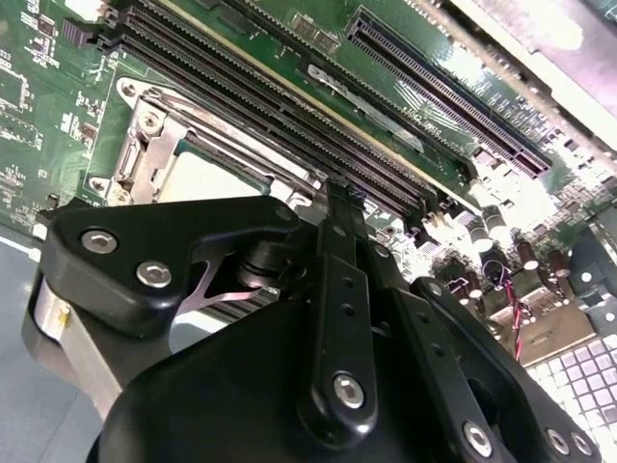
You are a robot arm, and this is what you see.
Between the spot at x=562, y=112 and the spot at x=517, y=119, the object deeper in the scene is the spot at x=517, y=119.
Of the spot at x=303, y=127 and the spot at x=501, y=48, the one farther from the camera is the spot at x=303, y=127.
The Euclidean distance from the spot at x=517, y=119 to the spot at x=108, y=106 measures 0.158 meters.
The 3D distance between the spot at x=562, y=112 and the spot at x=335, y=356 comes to 0.059 meters.
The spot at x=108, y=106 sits 0.154 meters from the camera.
